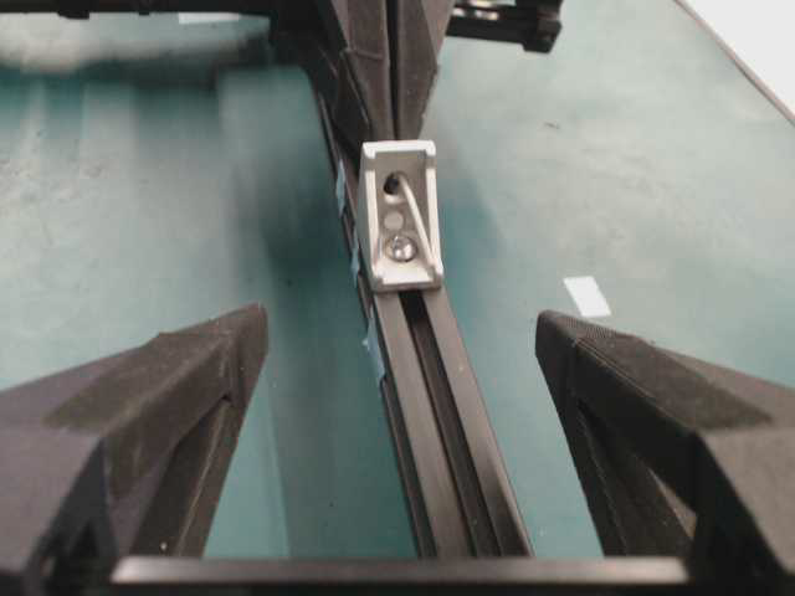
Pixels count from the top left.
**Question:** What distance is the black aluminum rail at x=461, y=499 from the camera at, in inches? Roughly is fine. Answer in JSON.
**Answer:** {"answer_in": 7}

